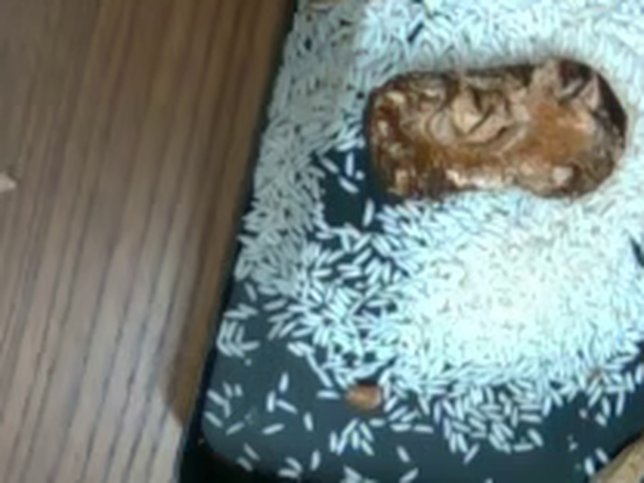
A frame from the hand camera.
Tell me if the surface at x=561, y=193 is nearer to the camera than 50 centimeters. yes
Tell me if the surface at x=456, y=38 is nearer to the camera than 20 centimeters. no
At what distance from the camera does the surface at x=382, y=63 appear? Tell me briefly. 28.9 centimeters from the camera.
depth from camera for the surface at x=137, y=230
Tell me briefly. 28.9 centimeters or so.
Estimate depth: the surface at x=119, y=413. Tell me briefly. I'd say 29.7 centimeters.
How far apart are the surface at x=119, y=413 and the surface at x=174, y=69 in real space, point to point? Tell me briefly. Best guess: 10.2 centimeters.
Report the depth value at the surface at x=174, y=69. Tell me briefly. It's about 28.5 centimeters away.
